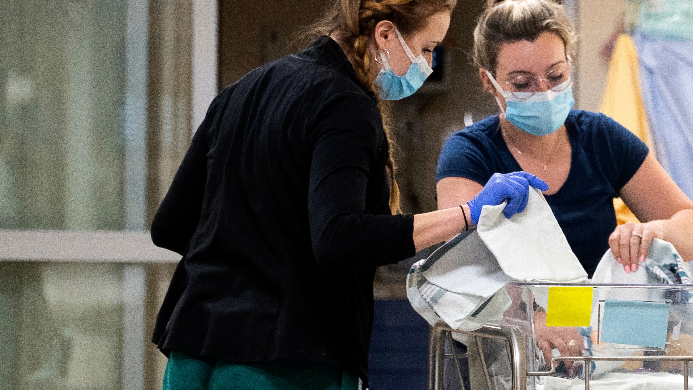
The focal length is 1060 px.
Distance, the light blue face mask near (536,109) to the blue nitrile glove near (505,192)? Reply in plain English.
=> About 0.41 metres, straight-line.
how far the eyeglasses near (534,83) from the blue card near (635,322)
Reply in plain English.
=> It's about 0.65 metres.
camera to the thin gold necklace distance pls
Reply in plain English.
=> It's 2.18 metres away.
Which has more distance from the camera: the blue card or the eyeglasses? Reply in plain English.
=> The eyeglasses is the more distant one.
Depth estimate for the light blue face mask near (536,109), please. Reply in plain English.
=> Estimated at 2.14 metres.
Guess how far the blue nitrile glove is from the lens. Reply in plain English.
=> About 1.78 metres.
